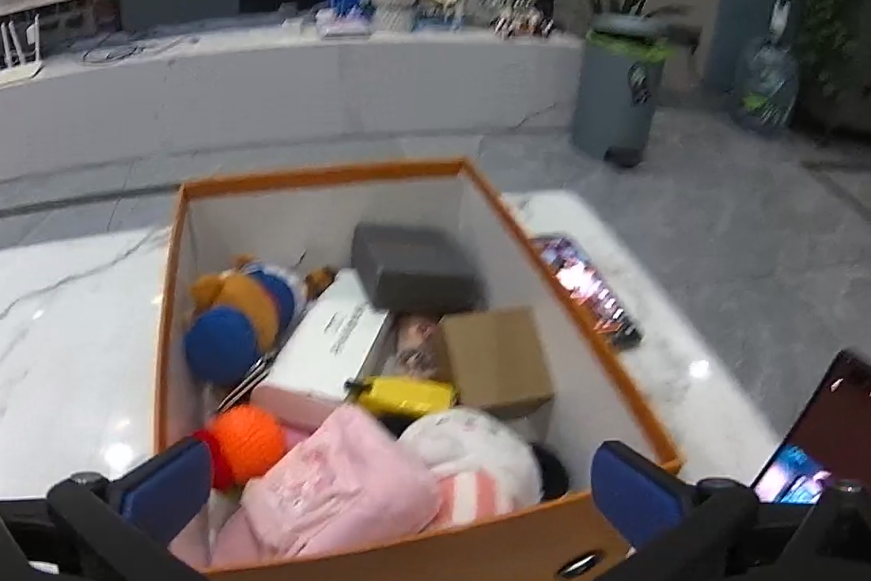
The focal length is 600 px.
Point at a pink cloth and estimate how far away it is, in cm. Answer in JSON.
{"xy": [334, 491], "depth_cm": 24.4}
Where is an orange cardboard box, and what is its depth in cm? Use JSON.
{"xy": [414, 552], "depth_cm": 20.5}
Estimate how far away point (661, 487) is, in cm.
10.0
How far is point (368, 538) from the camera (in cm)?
22.8
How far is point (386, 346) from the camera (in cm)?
40.2
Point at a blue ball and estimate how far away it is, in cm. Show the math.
Pixel: (221, 343)
Edge pixels: (204, 312), (237, 383)
Span in the image = √((237 − 204)² + (383 − 312)²) = 78 px
Real span ≈ 4.5 cm
Distance = focal length × real span / span in the image = 600 × 4.5 / 78 = 34.6 cm
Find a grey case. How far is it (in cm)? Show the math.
Pixel: (414, 261)
Edge pixels: (351, 268), (482, 276)
Span in the image = √((482 − 351)² + (276 − 268)²) = 131 px
Real span ≈ 9.4 cm
Distance = focal length × real span / span in the image = 600 × 9.4 / 131 = 43.1 cm
